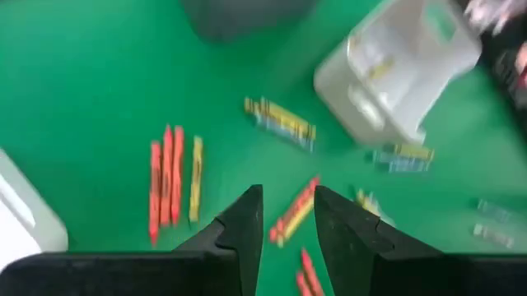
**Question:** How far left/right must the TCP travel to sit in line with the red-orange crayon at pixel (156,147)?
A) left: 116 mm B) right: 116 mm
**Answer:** A

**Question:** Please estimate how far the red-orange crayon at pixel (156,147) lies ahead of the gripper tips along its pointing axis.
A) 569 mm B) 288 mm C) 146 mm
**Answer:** C

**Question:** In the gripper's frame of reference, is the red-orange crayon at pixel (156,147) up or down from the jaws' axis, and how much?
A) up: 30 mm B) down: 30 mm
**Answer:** B

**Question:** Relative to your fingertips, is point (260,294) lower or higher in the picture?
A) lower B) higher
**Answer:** A

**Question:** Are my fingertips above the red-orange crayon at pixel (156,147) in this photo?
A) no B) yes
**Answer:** A

